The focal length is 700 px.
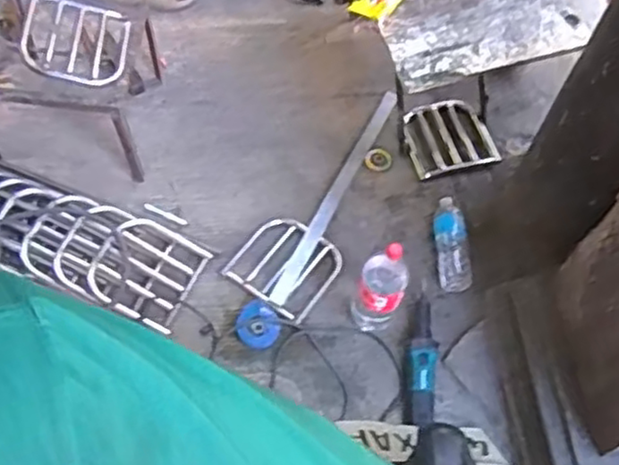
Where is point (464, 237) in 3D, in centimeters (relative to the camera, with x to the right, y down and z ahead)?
(40.1, 1.3, 179.6)

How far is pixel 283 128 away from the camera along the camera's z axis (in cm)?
201.1

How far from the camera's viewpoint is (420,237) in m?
1.853

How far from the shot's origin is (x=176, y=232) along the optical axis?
1.804 metres

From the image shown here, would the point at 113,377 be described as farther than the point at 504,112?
No

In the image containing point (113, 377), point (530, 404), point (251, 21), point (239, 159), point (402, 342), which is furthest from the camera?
point (251, 21)

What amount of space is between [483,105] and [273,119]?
0.627 metres

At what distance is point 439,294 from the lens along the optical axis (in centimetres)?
176.6

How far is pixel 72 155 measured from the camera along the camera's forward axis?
1.903m

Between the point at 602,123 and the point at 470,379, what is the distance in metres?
0.662

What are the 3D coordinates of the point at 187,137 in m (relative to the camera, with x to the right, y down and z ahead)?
(-0.344, -0.269, 1.969)

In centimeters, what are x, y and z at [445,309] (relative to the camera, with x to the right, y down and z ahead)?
(34.6, 19.8, 177.2)

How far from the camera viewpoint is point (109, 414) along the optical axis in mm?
242

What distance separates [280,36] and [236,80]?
0.791 ft

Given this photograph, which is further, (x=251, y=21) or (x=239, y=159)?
(x=251, y=21)

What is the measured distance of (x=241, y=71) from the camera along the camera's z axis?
2112mm

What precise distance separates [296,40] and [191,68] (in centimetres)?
34.1

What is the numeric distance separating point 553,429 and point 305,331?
0.597 meters

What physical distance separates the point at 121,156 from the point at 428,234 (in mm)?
849

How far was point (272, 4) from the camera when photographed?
2.286 meters

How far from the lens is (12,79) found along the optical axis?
6.322ft

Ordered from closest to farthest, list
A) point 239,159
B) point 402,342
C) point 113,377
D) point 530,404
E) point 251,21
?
point 113,377 < point 530,404 < point 402,342 < point 239,159 < point 251,21

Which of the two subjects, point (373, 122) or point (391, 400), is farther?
point (373, 122)
